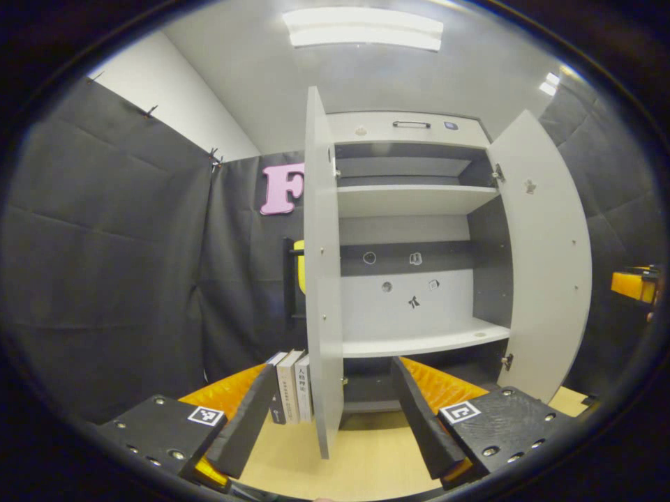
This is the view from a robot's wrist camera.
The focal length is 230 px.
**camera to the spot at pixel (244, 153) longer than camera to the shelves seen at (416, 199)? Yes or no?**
yes

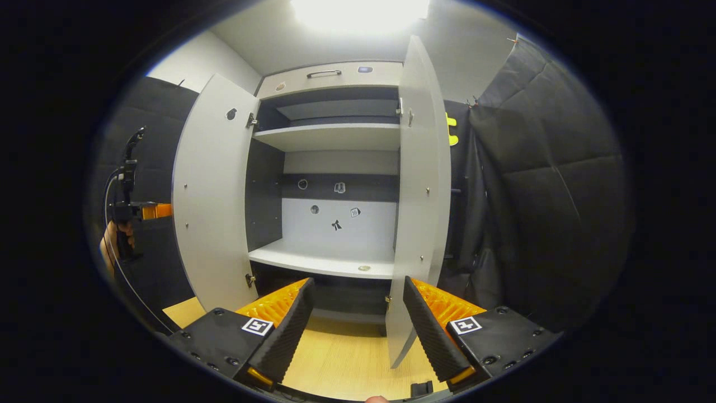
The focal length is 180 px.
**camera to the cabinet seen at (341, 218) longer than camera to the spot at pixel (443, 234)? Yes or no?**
yes

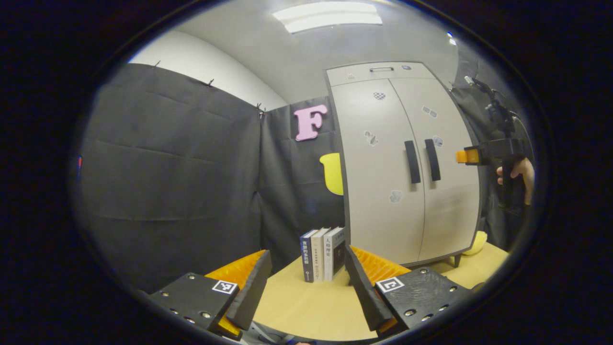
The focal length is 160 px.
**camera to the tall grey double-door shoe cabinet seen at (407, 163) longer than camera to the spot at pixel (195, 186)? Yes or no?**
no

